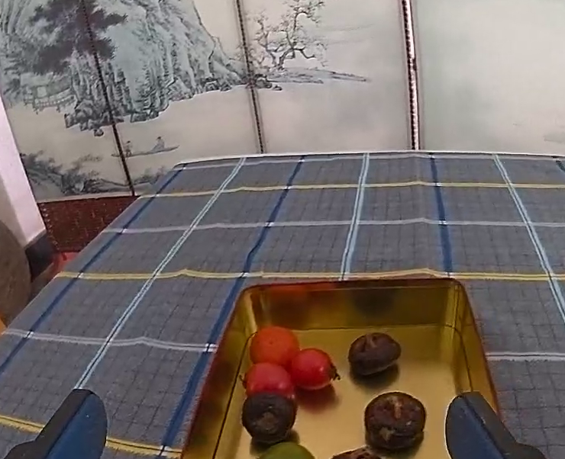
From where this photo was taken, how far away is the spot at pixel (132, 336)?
Depth: 40.7 centimetres.
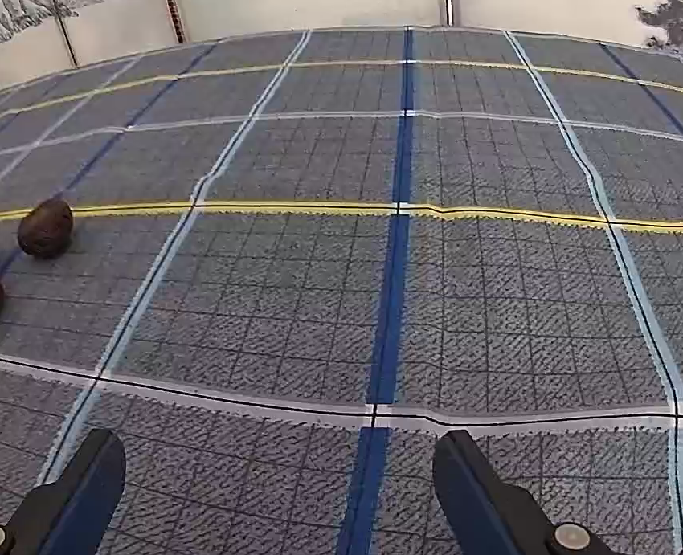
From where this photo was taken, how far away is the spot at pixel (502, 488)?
Depth: 8.5 centimetres.
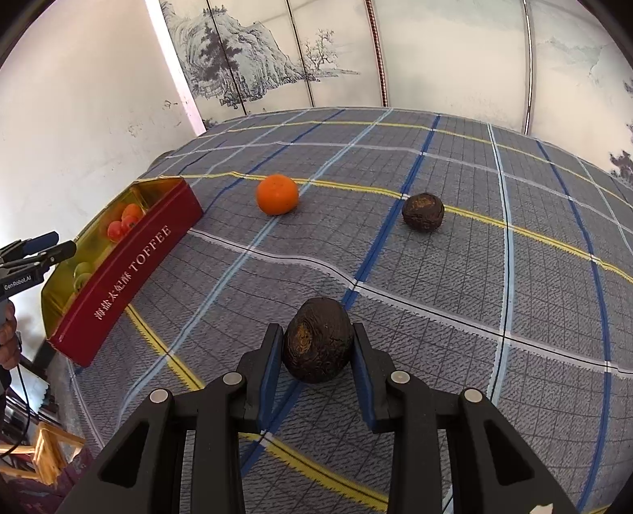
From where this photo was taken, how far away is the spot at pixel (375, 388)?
Depth: 6.9 centimetres.
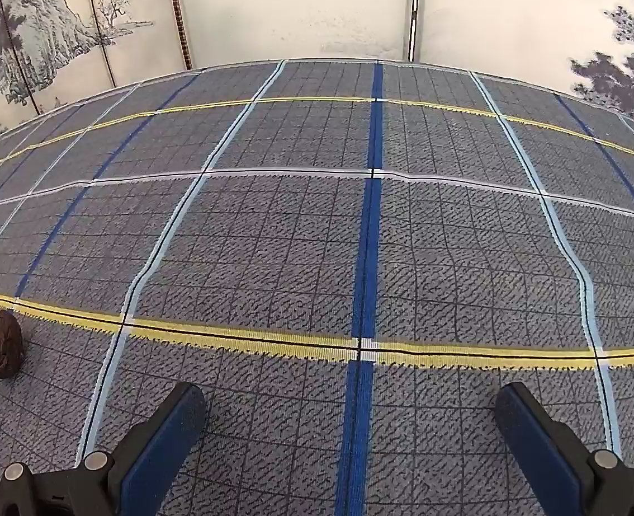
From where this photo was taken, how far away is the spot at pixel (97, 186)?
Depth: 21.6 centimetres.
